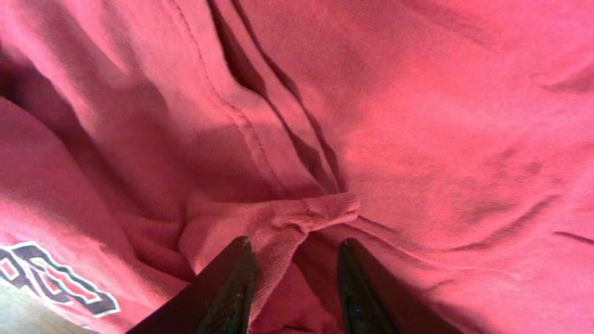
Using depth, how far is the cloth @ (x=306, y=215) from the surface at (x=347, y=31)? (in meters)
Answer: About 0.071 m
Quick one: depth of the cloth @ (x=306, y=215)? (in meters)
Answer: About 0.115 m
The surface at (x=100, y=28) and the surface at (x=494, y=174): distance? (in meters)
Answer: About 0.168 m
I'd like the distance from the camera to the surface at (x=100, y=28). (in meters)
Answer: About 0.122 m
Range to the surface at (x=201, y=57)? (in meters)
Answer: About 0.119 m
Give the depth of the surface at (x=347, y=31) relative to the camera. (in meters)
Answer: About 0.113 m
